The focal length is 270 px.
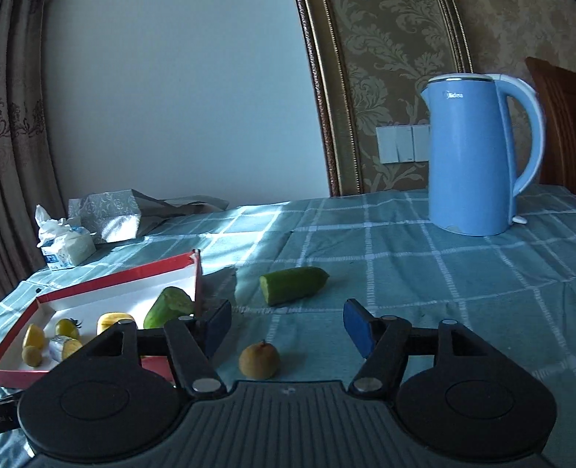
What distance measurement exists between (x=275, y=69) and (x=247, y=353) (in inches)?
27.08

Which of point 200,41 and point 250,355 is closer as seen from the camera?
point 250,355

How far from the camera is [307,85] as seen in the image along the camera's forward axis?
62.9 centimetres

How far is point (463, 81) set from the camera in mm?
275

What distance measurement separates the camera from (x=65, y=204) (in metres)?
1.04

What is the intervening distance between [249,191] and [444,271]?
1.993 ft

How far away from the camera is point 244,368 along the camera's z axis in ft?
0.62

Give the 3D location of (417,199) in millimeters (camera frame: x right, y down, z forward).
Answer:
(255, -68, 496)

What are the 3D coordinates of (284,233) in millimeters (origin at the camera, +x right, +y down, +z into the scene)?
(-6, -2, 465)

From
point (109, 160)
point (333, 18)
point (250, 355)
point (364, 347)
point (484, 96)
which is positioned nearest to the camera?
point (364, 347)

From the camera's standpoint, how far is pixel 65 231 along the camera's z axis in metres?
0.51

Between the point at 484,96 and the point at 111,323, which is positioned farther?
the point at 484,96

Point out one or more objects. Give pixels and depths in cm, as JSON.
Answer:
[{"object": "blue kettle", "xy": [470, 151], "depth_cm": 30.9}, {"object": "small brown fruit", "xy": [259, 359], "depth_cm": 18.9}, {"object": "tray", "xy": [117, 276], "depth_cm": 34.7}]

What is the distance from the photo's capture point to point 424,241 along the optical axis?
354 millimetres

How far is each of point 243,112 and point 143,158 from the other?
41.6 cm

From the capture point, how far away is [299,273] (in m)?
0.28

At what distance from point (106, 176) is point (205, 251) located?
791 mm

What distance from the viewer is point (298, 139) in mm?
687
